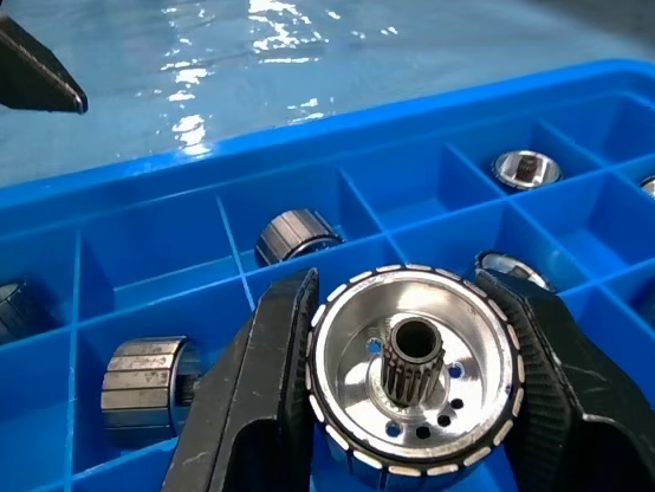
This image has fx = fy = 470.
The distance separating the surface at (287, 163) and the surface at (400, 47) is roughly 27.3 centimeters.
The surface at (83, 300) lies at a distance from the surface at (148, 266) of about 4.0 centimeters.
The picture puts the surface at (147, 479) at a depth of 12.8 centimeters.
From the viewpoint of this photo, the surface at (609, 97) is 24.4 centimeters away.
